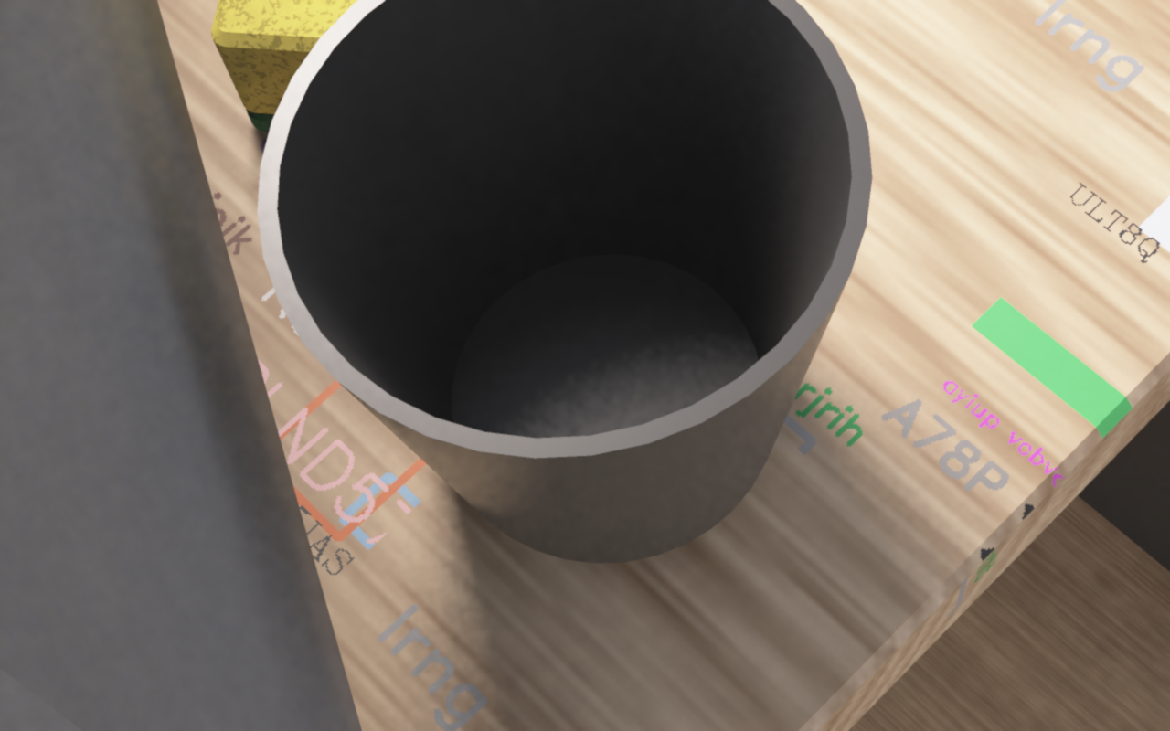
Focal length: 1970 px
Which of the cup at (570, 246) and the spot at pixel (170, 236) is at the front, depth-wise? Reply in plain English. Between the cup at (570, 246) and the spot at pixel (170, 236), the one that comes first in depth is the spot at pixel (170, 236).
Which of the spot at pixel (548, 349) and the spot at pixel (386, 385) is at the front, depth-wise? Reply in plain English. Between the spot at pixel (548, 349) and the spot at pixel (386, 385), the one that comes first in depth is the spot at pixel (386, 385).
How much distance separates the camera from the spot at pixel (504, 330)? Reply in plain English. Relative to the camera, the spot at pixel (504, 330) sits at a depth of 37.4 centimeters.
